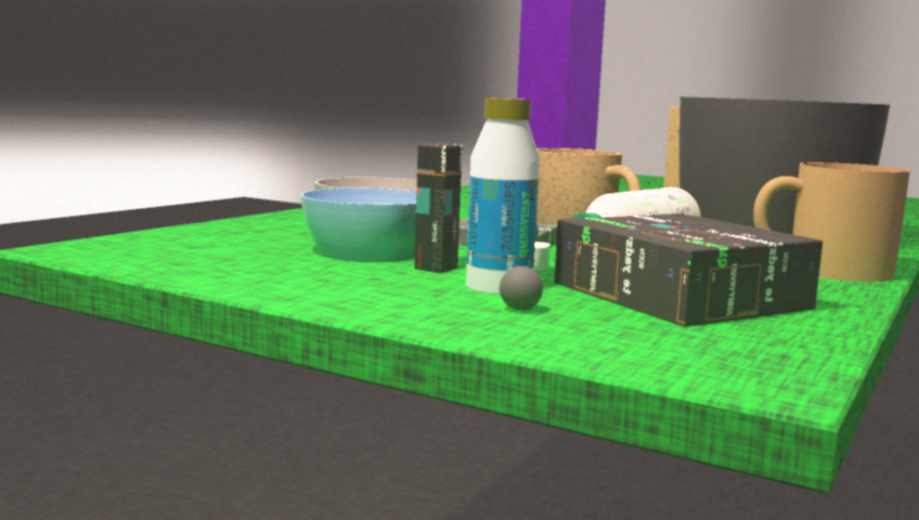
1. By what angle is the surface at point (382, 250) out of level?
approximately 66°
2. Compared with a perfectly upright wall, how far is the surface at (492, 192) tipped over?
approximately 0°
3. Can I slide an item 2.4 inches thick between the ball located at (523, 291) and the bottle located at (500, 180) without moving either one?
no
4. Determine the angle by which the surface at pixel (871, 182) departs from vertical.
approximately 0°
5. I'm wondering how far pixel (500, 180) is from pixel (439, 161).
approximately 2.8 inches
